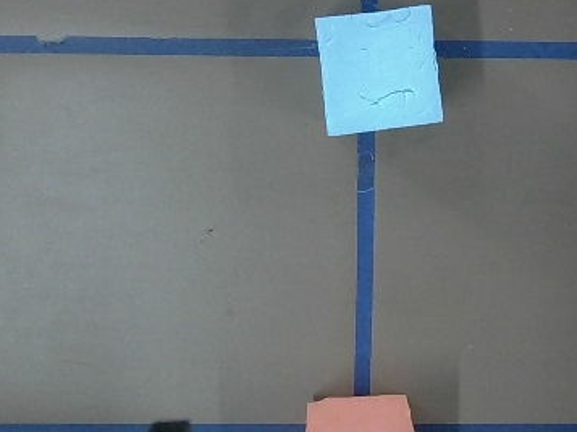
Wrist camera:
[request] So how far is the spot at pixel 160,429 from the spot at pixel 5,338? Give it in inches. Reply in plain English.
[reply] The segment joining the spot at pixel 160,429 and the spot at pixel 5,338 has a length of 14.4 in.
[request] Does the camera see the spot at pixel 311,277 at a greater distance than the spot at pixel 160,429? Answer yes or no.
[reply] yes
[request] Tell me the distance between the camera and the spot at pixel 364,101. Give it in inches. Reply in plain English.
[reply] The spot at pixel 364,101 lies at roughly 14.8 in from the camera.
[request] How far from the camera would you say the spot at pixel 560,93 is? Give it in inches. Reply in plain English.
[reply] The distance from the camera to the spot at pixel 560,93 is 16.7 in.
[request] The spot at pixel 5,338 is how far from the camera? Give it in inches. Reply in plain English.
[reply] In this image, the depth of the spot at pixel 5,338 is roughly 18.9 in.
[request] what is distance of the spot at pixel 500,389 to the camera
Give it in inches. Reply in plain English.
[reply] The spot at pixel 500,389 sits 18.4 in from the camera.
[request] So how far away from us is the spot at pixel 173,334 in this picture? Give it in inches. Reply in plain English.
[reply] The spot at pixel 173,334 appears at a camera distance of 18.6 in.
